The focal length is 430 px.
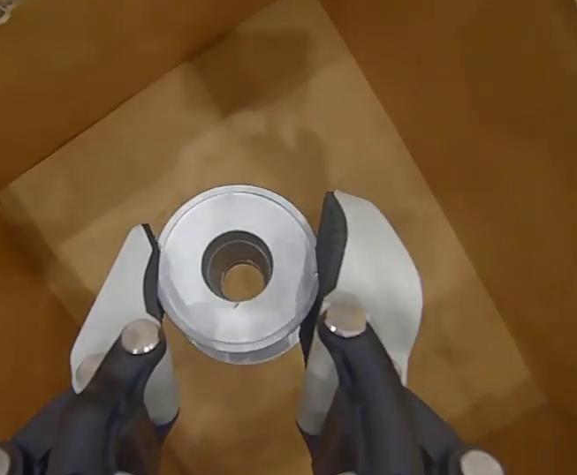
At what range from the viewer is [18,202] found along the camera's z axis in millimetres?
247

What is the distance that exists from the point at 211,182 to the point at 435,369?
18.2 cm

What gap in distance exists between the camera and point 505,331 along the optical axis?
11.22 inches

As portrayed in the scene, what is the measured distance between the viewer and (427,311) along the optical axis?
276mm

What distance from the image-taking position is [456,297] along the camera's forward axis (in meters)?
0.278

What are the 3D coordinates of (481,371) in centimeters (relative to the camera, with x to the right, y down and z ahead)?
(11.9, 8.7, 28.6)

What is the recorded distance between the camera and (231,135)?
25.0cm

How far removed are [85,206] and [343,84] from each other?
0.171 meters

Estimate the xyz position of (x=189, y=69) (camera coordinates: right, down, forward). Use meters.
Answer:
(-0.061, -0.096, 0.244)

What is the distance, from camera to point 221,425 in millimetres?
277

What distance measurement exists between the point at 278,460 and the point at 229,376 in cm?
6.4

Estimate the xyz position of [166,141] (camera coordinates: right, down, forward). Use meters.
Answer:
(-0.075, -0.053, 0.248)

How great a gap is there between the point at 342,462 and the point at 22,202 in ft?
0.809

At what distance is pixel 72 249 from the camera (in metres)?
0.252

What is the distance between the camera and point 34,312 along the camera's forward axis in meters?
0.235

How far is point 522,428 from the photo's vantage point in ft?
0.953

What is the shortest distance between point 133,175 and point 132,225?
0.030 meters
